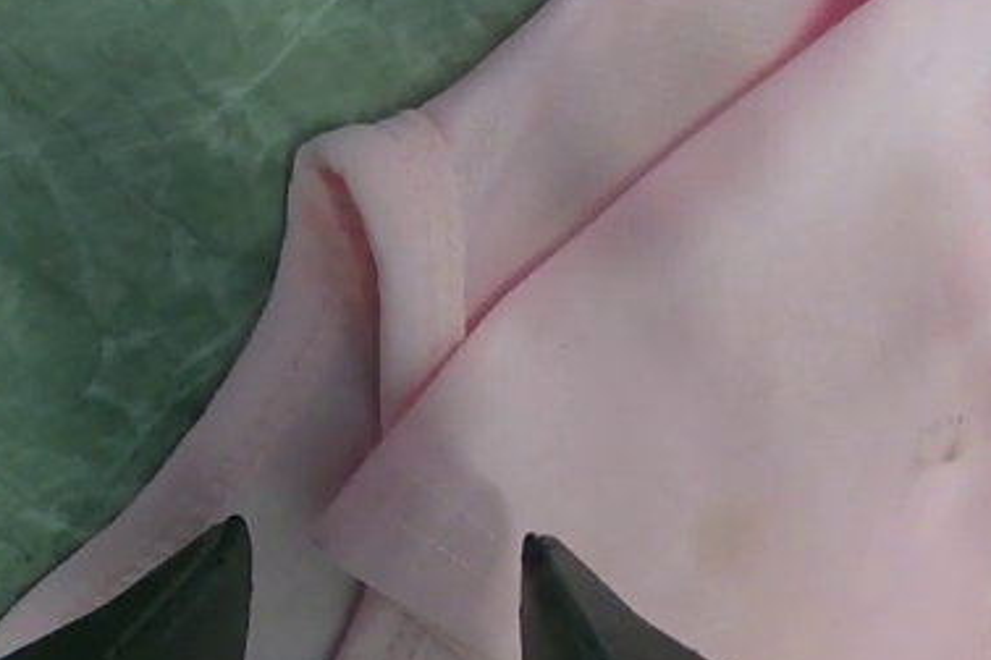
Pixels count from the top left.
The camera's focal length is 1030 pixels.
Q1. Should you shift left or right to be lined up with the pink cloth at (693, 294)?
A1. Right!

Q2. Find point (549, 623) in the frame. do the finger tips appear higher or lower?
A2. In the frame, the finger tips appear higher than point (549, 623).

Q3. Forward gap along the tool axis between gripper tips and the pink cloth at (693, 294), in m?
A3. 0.034 meters or so.

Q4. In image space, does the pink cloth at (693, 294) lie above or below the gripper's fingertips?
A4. In the 2D image, the pink cloth at (693, 294) is above the gripper's fingertips.

